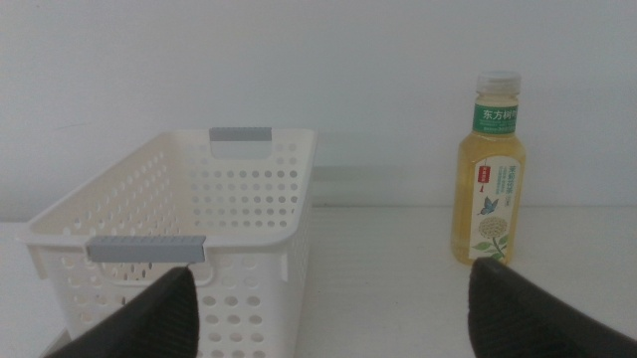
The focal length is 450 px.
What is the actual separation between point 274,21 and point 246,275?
37.7cm

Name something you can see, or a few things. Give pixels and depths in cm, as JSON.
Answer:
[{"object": "dustbin", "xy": [180, 219], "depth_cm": 54.7}]

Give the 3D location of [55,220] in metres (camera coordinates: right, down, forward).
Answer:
(-0.189, 0.029, 0.326)

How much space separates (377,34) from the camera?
22.19 inches

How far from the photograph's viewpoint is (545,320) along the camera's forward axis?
84 millimetres

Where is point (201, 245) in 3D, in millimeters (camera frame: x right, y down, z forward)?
(-70, 39, 269)

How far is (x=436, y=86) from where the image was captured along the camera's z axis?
0.587 metres

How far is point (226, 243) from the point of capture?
26.8 cm

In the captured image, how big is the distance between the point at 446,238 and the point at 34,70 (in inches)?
22.78

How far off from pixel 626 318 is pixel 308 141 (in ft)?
1.144

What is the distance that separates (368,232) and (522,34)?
0.310 meters

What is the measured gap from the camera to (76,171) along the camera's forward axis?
656 mm

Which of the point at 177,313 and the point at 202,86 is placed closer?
the point at 177,313

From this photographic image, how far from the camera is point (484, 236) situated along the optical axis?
48.0cm

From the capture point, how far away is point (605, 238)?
553mm

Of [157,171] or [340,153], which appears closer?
[157,171]

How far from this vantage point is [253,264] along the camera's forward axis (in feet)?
0.920
